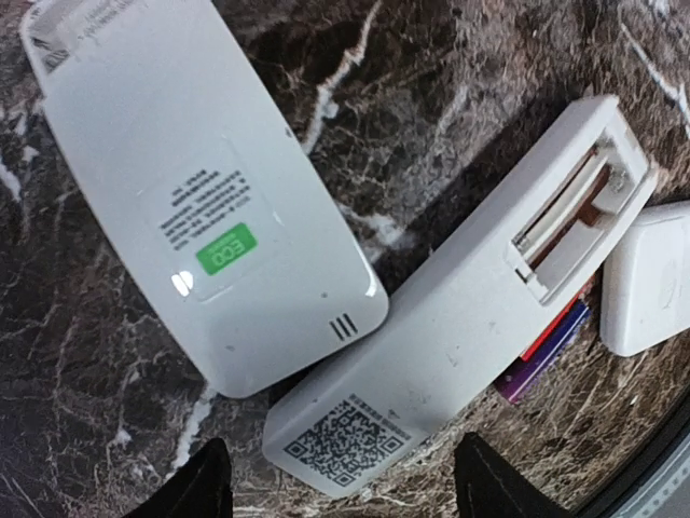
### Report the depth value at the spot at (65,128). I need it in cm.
~7.6 cm

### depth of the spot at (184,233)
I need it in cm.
~8.3 cm

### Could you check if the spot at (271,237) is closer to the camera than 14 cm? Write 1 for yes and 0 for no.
1

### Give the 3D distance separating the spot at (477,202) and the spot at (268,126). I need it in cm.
~6.4 cm

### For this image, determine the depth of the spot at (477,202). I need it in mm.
~104 mm

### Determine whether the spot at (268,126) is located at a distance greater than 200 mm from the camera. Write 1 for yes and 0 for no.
0

